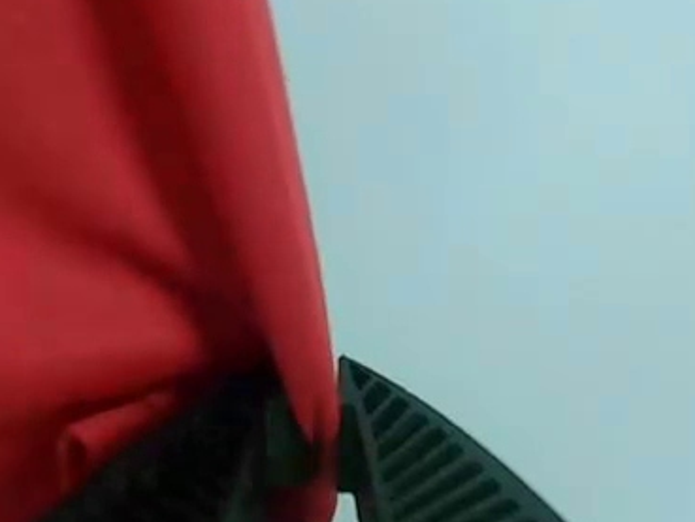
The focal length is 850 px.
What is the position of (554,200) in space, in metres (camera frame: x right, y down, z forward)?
(0.092, -0.027, 0.372)

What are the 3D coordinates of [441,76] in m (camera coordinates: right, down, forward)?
(0.040, -0.078, 0.355)

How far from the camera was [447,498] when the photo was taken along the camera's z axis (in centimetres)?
9.9

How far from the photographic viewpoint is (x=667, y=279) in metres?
0.383

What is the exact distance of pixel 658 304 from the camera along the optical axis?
388 millimetres

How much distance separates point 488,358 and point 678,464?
4.36 inches

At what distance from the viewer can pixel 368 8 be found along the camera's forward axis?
0.346 m

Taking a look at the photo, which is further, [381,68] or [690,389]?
[690,389]

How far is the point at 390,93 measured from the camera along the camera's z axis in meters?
0.358

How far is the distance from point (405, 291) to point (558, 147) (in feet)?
0.312

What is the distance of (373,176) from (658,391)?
0.172 meters

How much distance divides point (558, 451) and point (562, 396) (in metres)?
0.032

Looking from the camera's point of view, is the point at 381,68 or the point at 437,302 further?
the point at 437,302

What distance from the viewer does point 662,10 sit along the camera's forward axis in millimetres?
340

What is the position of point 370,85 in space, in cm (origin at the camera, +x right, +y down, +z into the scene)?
(1.0, -7.5, 35.7)

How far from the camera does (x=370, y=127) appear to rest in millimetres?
364

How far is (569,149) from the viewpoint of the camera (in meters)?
0.363

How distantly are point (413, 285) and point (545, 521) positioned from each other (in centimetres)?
29.9

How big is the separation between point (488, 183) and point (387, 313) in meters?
0.079

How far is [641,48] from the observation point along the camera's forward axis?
1.135 feet

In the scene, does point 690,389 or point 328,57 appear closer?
point 328,57
